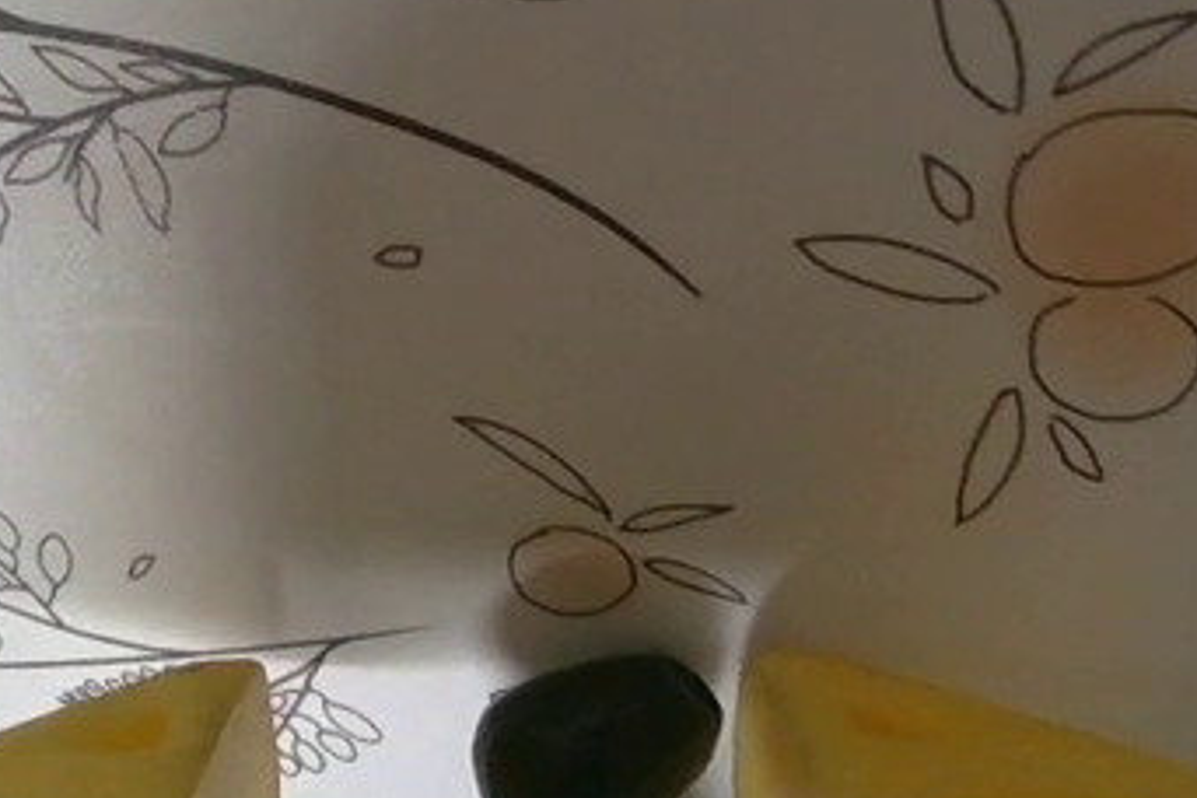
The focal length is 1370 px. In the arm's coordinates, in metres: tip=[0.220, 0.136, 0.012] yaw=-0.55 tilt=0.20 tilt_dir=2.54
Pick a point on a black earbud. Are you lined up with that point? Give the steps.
Black earbud: pixel (586, 757)
Going straight down, the gripper lands at: (507, 719)
Error right in the picture ≈ 0.006 m
Error up in the picture ≈ 0.000 m
Picture right, in the arm's axes = (cos(yaw), sin(yaw)) = (cos(-0.55), sin(-0.55)) = (0.853, -0.523)
Picture up, in the arm's axes = (-sin(yaw), cos(yaw)) = (0.523, 0.853)
Move = error right × picture right + error up × picture up = 0.006 × (0.853, -0.523) + 0.000 × (0.523, 0.853) = (0.005, -0.003) m
Goal = tip + move = (0.220, 0.136) + (0.005, -0.003) = (0.225, 0.133) m
Length of the move = √(0.005² + (-0.003)²) = 0.006 m
Lined up (within 0.02 m)? 0.006 < 0.02, so yes
